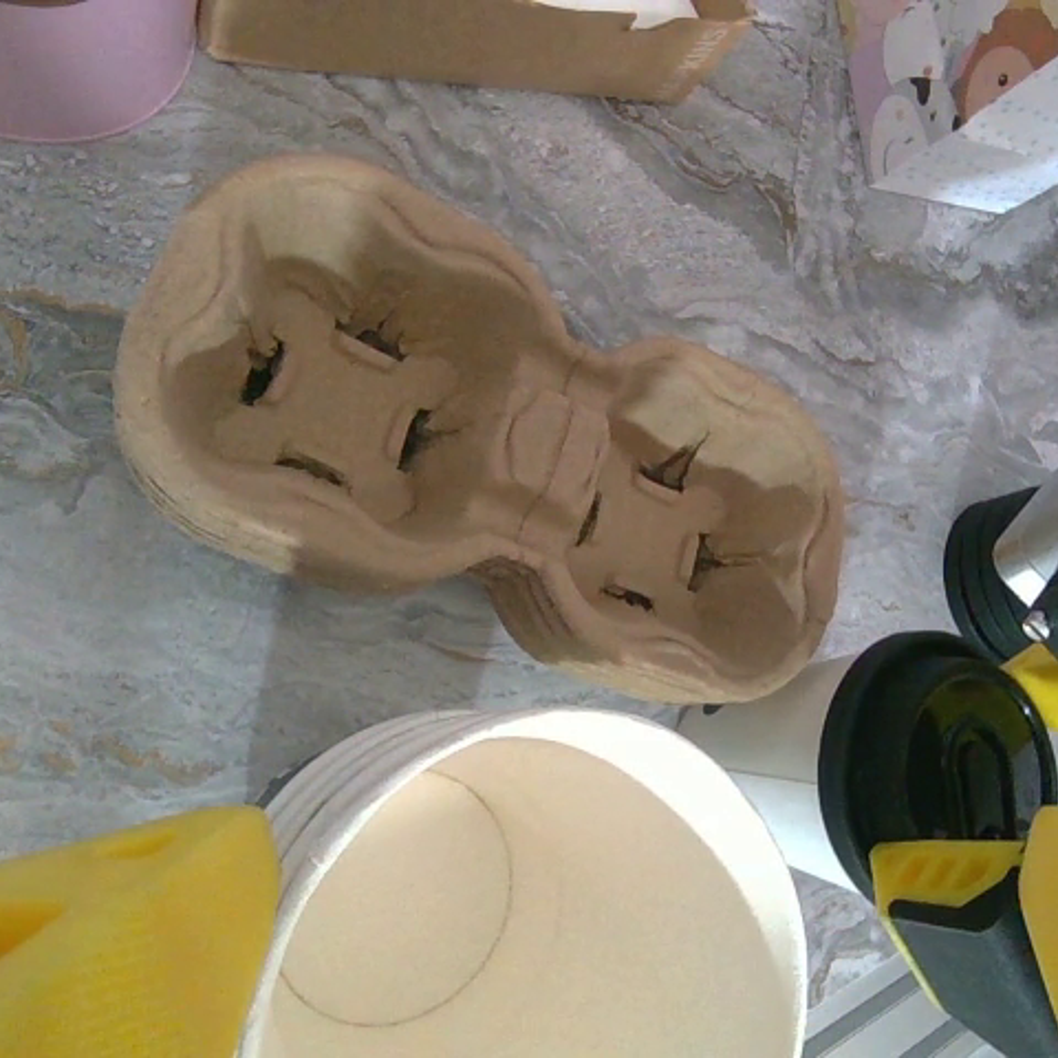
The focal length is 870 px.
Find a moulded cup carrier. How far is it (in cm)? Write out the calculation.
Pixel: (472, 463)
Opposite edges: (150, 279), (823, 633)
Apparent size = sqrt((823 - 150)**2 + (633 - 279)**2) = 760 px
Physical size ~ 21.2 cm
Depth = focal length * physical size / apparent size = 870 * 21.2 / 760 = 24.3 cm
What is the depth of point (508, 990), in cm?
21.5
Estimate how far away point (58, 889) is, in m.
0.071
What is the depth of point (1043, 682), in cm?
26.6
